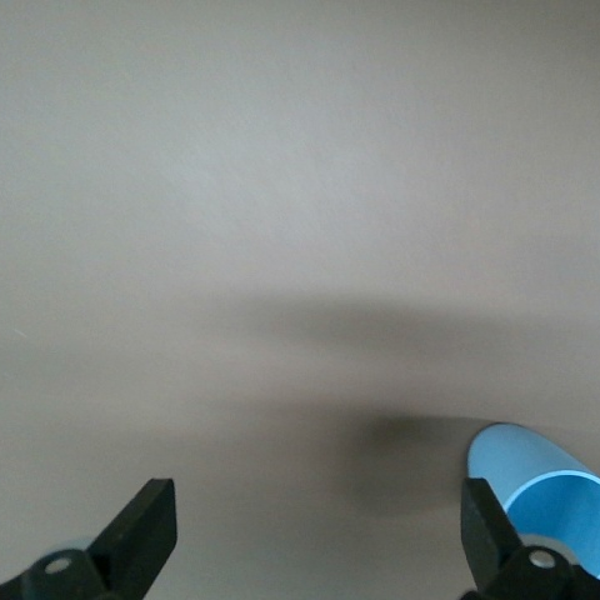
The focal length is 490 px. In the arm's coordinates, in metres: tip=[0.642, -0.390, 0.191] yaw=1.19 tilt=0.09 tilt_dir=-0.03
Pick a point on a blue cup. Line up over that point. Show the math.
Blue cup: pixel (591, 521)
Going straight down, the gripper lands at: (328, 343)
Error right in the picture ≈ 0.159 m
Error up in the picture ≈ -0.093 m
Picture right, in the arm's axes = (cos(yaw), sin(yaw)) = (cos(1.19), sin(1.19)) = (0.372, 0.928)
Picture up, in the arm's axes = (-sin(yaw), cos(yaw)) = (-0.928, 0.372)
Move = error right * picture right + error up * picture up = 0.159 * (0.372, 0.928) + (-0.093) * (-0.928, 0.372) = (0.145, 0.113) m
New position = tip + move = (0.642, -0.390) + (0.145, 0.113) = (0.787, -0.277) m
Distance to move = sqrt(0.145^2 + 0.113^2) = 0.184 m
Lined up before moving (within 0.02 m)? 0.184 >= 0.02, so no
